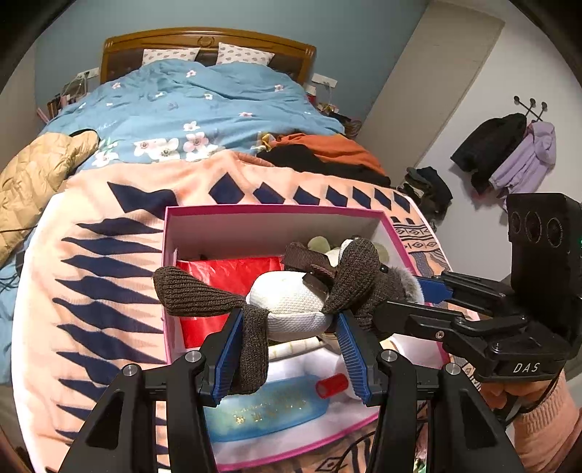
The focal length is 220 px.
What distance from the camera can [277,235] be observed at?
0.29 m

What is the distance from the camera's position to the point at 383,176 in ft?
2.46

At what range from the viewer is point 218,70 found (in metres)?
1.03

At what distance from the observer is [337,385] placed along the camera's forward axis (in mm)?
214

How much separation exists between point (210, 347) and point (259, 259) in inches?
8.10

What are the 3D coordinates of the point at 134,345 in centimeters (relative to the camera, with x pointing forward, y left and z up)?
(20.6, 19.1, -10.6)

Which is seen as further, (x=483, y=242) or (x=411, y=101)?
(x=411, y=101)

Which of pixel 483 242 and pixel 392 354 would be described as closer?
pixel 392 354

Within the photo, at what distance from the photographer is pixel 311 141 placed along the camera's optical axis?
679 millimetres

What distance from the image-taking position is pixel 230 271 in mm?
259

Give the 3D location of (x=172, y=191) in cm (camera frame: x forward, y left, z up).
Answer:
(32.7, 20.1, 10.9)

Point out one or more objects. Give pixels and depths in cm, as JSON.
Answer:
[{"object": "pink box", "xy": [255, 211], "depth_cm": 24.7}]

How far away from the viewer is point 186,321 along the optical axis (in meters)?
0.21

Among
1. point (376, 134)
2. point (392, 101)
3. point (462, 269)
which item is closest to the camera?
point (462, 269)

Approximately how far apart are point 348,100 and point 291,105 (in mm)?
1143

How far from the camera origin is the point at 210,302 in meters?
0.11

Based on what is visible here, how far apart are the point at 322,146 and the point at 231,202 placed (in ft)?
1.50

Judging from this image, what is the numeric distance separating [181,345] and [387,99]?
254.9cm
